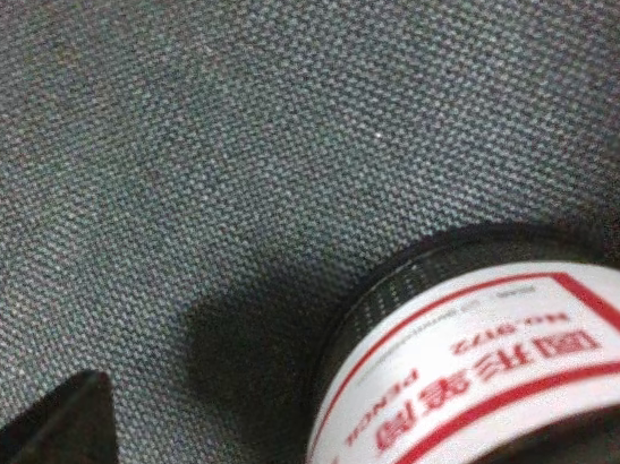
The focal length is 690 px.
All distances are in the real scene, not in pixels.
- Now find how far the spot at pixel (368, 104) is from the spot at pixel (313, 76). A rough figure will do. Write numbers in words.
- Twelve millimetres.
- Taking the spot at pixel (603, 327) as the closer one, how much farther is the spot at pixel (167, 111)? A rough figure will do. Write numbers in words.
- Fifty-one millimetres.
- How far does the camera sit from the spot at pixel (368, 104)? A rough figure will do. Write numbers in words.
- One hundred thirty-four millimetres.
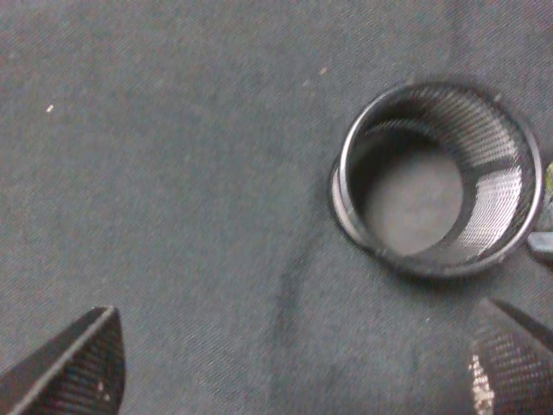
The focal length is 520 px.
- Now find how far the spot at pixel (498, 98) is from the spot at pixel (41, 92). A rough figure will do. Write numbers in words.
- Two hundred sixty-three millimetres.
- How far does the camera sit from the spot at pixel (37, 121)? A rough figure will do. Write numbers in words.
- Three hundred twenty-seven millimetres.
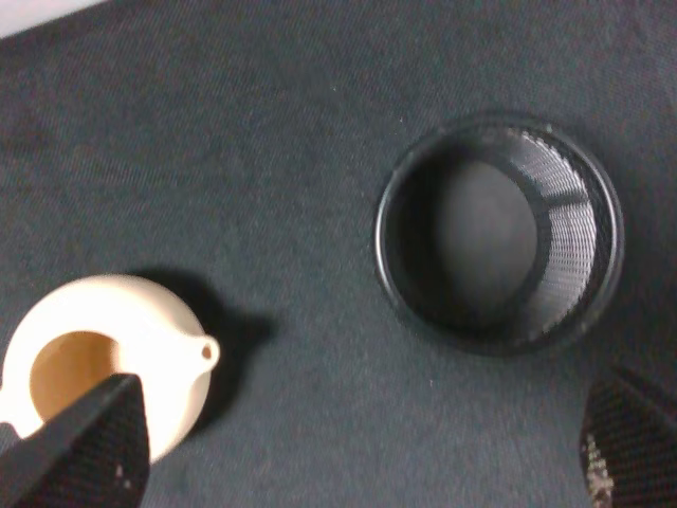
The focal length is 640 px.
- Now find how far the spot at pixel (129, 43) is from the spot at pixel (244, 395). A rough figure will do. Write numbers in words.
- One hundred eighty-two millimetres.
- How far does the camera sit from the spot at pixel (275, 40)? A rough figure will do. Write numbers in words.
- Three hundred sixteen millimetres.
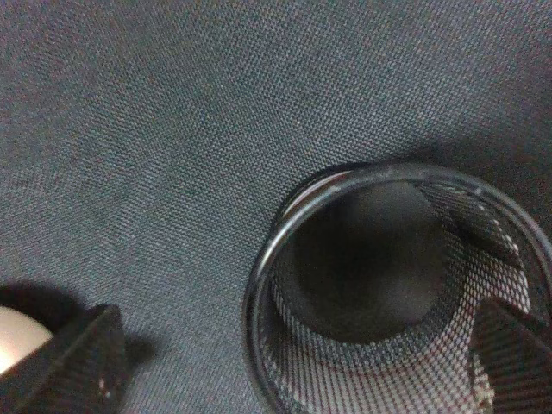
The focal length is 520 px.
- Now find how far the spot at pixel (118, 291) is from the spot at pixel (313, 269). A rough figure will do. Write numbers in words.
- Eighty-seven millimetres.
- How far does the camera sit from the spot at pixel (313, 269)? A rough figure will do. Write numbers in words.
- Two hundred twenty-nine millimetres.
